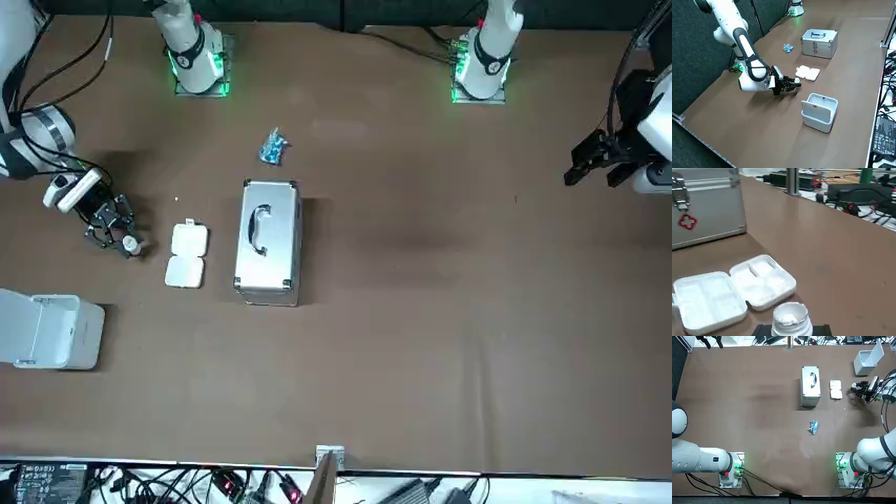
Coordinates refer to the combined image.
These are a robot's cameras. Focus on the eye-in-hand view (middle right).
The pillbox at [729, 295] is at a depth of 27 centimetres.
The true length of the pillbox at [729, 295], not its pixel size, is 15 centimetres.
